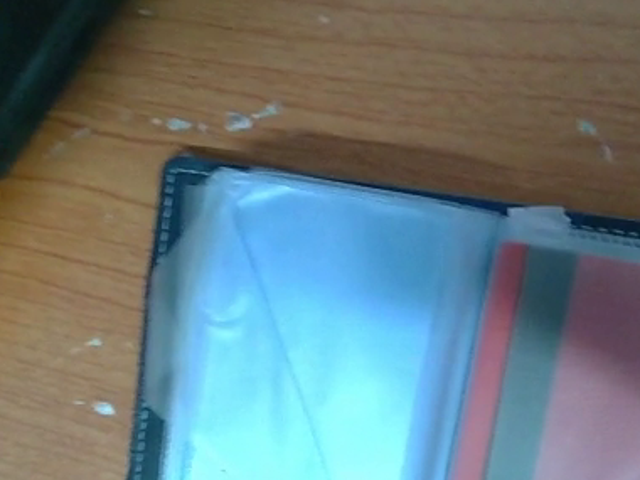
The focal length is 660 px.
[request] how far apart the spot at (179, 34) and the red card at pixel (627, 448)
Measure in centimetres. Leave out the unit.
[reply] 14.1
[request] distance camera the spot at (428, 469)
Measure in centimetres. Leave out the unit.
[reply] 14.5
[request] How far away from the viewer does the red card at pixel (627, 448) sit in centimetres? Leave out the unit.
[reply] 12.6
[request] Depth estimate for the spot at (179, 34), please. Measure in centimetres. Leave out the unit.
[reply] 17.1
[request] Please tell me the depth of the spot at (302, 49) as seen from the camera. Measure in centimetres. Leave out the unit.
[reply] 16.3
